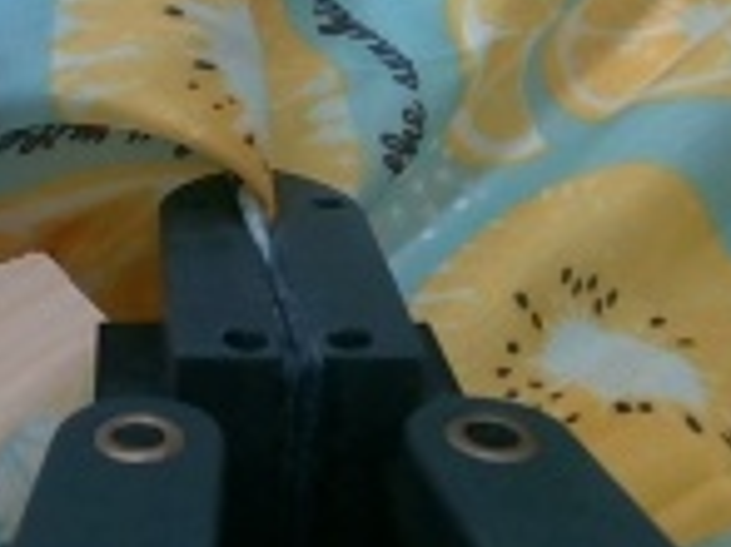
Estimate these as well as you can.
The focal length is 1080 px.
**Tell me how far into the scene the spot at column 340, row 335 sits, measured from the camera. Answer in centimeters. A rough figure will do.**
8 centimeters

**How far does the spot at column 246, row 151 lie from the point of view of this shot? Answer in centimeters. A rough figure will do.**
11 centimeters

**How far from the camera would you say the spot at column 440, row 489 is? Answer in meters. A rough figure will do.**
0.07 meters

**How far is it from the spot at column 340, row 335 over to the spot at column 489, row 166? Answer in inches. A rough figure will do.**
4 inches

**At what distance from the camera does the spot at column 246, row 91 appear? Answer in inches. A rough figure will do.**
4 inches

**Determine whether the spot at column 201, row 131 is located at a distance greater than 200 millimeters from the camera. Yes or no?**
No

